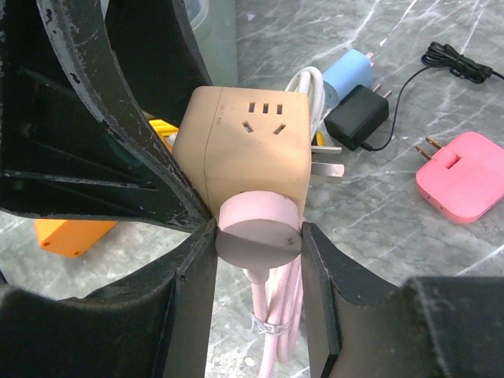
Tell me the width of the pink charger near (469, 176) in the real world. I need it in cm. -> 7.1 centimeters.
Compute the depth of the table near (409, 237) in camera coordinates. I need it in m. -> 0.271 meters.
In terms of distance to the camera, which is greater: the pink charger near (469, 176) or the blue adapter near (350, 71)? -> The blue adapter.
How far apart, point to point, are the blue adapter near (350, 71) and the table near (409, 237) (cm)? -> 15.3 centimeters.
